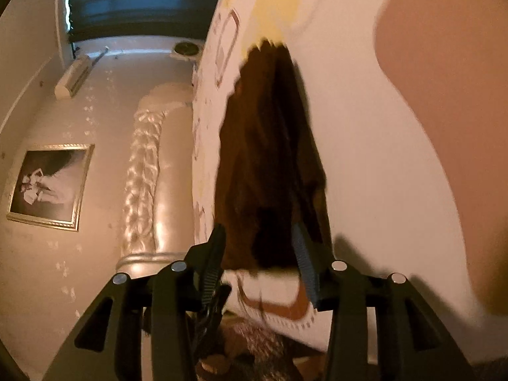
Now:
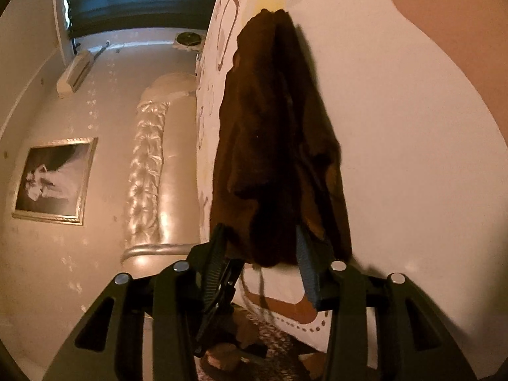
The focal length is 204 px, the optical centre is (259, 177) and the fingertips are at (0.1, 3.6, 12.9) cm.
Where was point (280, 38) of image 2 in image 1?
[280, 74]
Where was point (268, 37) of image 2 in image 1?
[270, 78]
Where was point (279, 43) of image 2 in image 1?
[278, 78]
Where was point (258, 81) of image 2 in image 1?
[261, 120]
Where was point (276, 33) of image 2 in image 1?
[276, 68]
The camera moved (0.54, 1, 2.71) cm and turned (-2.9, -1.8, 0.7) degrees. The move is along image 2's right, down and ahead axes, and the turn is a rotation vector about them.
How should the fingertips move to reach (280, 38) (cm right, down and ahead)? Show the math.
Same point in image 1: (280, 74)
Lens distortion: too large to triangulate
Depth by eye ~ 14.2 cm
Right of the camera ~ 1.8 cm
Down from the camera ~ -11.6 cm
Offset = (right, down, depth) - fingertips = (1.8, -11.6, 14.2) - (0.1, 3.6, 12.9) = (1.7, -15.2, 1.3) cm
Between the fingers? no
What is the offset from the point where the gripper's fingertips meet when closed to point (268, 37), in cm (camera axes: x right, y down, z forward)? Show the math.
Same point in image 1: (270, 78)
Lens distortion: too large to triangulate
Depth by eye ~ 13.6 cm
Right of the camera ~ 0.7 cm
Down from the camera ~ -11.3 cm
Offset = (right, down, depth) - fingertips = (0.7, -11.3, 13.6) - (0.1, 3.6, 12.9) = (0.6, -14.9, 0.7) cm
Between the fingers? no
